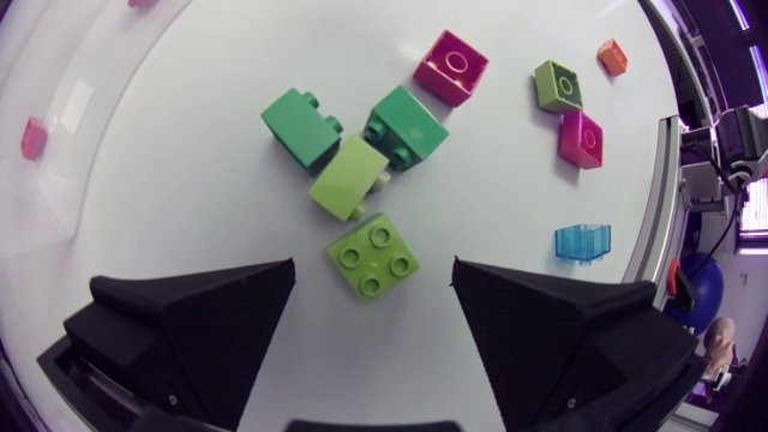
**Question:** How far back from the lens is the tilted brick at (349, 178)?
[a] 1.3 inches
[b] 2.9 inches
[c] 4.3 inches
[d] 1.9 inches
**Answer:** c

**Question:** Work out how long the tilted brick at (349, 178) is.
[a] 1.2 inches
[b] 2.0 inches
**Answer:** a

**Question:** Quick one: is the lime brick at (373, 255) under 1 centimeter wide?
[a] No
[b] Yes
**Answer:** a

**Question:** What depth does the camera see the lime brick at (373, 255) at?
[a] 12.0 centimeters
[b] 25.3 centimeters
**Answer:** a

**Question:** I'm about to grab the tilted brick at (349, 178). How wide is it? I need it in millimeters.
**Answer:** 19 millimeters

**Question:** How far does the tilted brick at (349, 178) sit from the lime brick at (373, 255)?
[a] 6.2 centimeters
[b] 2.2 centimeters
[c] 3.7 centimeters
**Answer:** c

